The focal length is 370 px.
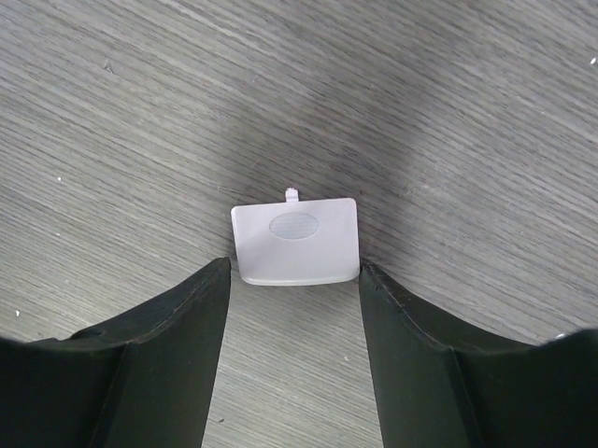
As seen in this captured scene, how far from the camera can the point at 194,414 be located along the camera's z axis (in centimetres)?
10.1

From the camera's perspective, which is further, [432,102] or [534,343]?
[534,343]

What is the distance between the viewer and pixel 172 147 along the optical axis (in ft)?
0.46

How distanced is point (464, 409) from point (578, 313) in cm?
12.5

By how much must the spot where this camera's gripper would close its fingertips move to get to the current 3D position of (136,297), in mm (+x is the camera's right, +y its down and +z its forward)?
(-72, 15, 16)

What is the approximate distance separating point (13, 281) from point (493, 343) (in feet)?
0.65

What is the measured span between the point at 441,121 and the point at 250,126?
68 mm

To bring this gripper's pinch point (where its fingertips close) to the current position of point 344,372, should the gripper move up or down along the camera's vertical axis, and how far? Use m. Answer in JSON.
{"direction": "down", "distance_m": 0.051}

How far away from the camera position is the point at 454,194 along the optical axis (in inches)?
5.34

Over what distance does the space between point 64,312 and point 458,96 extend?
19.4cm

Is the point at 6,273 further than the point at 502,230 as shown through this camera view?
Yes

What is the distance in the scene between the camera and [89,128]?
0.458ft

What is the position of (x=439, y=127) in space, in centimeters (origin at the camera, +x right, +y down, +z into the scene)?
(4.9, -3.4, 12.8)

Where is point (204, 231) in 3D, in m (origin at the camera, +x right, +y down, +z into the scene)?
(-0.040, 0.003, 0.151)

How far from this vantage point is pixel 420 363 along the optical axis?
0.07 m

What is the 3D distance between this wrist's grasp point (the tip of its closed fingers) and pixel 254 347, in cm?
4.8

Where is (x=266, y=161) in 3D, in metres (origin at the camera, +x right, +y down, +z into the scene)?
(-0.013, -0.023, 0.138)

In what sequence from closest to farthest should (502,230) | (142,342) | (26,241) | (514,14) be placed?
(142,342)
(514,14)
(502,230)
(26,241)

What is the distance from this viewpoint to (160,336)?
0.246 ft

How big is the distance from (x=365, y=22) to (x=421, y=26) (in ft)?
0.06

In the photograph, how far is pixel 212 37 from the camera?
0.408 feet

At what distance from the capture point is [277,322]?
163mm

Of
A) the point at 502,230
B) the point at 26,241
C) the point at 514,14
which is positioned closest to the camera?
the point at 514,14

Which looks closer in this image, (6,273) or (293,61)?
(293,61)

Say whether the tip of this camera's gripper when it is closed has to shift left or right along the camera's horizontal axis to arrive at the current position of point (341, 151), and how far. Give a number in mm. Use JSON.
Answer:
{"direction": "right", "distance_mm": 18}

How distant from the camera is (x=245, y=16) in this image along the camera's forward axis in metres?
0.12

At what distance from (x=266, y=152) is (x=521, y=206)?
9.7cm
